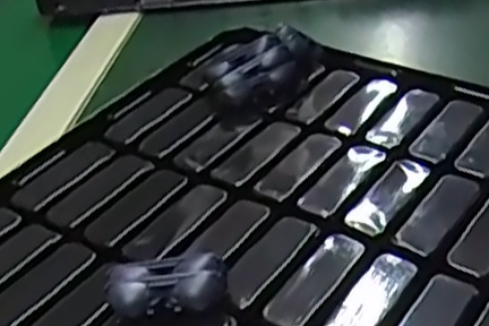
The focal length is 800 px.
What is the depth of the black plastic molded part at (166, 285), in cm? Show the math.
Edge pixels: (104, 289), (227, 278)
Real size ≈ 5.9 cm
Size in the image = √((227 − 104)² + (289 − 278)²) = 123 px
Depth = focal length × real size / size in the image = 800 × 5.9 / 123 = 38.4 cm
